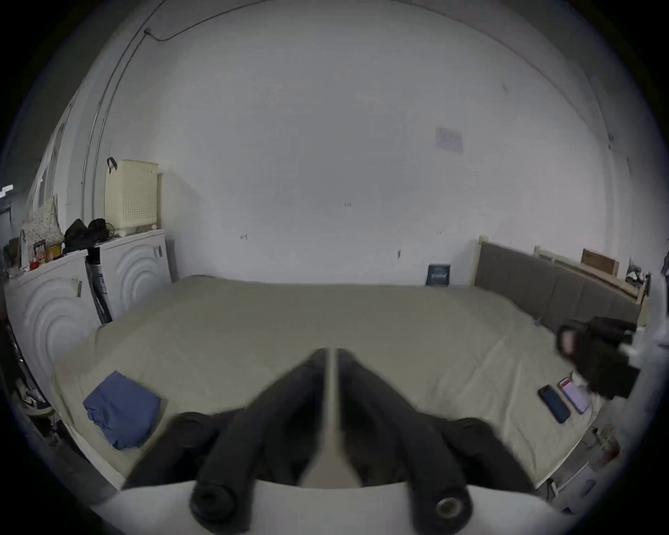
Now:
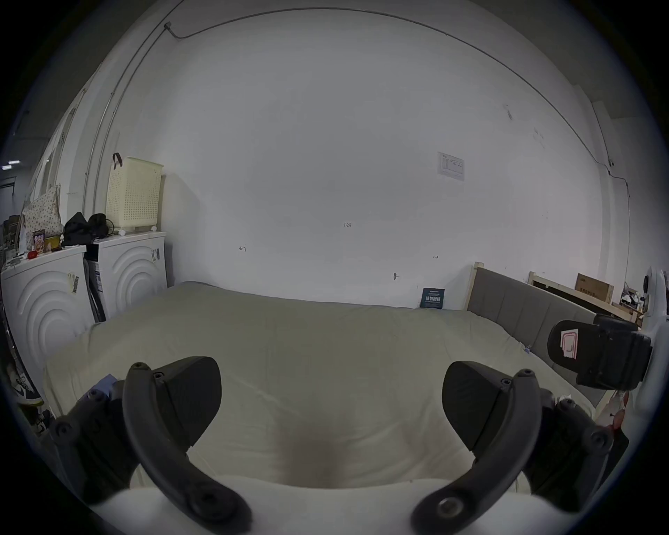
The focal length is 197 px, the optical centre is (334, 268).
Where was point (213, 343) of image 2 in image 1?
[219, 331]
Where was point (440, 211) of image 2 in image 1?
[441, 186]
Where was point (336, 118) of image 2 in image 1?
[328, 101]
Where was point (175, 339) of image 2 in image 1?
[181, 330]
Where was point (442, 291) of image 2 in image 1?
[448, 266]
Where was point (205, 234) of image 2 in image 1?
[206, 226]
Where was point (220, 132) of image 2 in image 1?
[213, 125]
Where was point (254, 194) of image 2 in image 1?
[252, 182]
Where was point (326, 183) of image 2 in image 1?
[323, 165]
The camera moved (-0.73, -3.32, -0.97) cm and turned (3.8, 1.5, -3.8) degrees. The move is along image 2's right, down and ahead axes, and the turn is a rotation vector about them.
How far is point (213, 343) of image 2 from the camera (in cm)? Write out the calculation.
In image 1: (219, 331)
Lens distortion: too large to triangulate
Depth ≈ 58.2 cm
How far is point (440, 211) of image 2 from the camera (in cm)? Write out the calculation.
In image 1: (441, 186)
Lens distortion: too large to triangulate
Depth ≈ 113.7 cm
